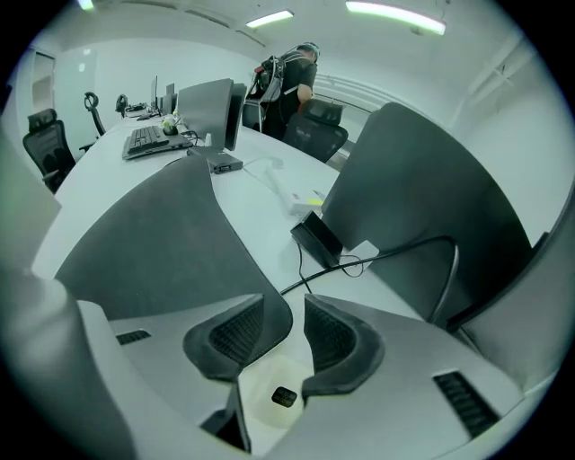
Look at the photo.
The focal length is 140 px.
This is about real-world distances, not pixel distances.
how far away is the spot at pixel (317, 154) from the spot at pixel (329, 177)
A rough figure will do.
Answer:
roughly 38 cm
Compare the depth of the spot at pixel (273, 194) and the spot at pixel (324, 323); which is closer to the camera?
Answer:
the spot at pixel (324, 323)
Compute the depth of the spot at pixel (317, 154) in camera coordinates. A rough figure will do.
Answer:
roughly 86 cm
